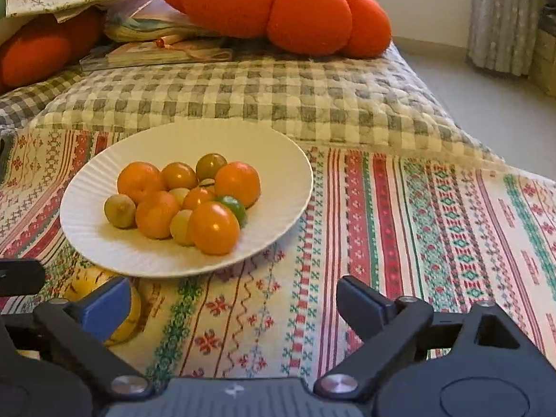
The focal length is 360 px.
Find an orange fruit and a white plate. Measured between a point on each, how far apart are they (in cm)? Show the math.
Orange fruit: pixel (213, 225), depth ≈ 22.7 cm
White plate: pixel (282, 167), depth ≈ 30.5 cm
Offset in the image plane ≈ 7.1 cm
Depth offset = 30.5 − 22.7 = 7.8 cm
Distance = √(offset in the image plane² + depth offset²) = √(7.1² + 7.8²) = 10.5 cm
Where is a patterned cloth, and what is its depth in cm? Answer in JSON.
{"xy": [447, 234], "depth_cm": 27.1}
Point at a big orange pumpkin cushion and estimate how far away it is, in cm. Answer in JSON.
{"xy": [296, 3], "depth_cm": 39.4}
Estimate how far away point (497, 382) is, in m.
0.045
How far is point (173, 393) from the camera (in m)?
0.052
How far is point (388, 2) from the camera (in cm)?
175.8
